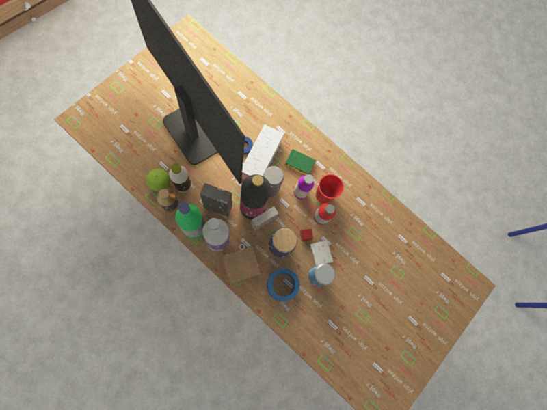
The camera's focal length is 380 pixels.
1. What is the Euclidean distance between point [311, 276] and the bottle at [216, 234] in cm? Answer in a sentence.
A straight line from point [311, 276] to the bottle at [216, 234] would be 36 cm long.
2. Which object lies further away from the lens, the sponge at [300, 162] or the bottle at [216, 234]? Answer in a sentence.
From the camera's viewpoint, the farther of the sponge at [300, 162] and the bottle at [216, 234] is the sponge.
3. What is the depth value of the jar at [282, 242] in cm? Answer in a sentence.
The jar at [282, 242] appears at a camera distance of 119 cm.
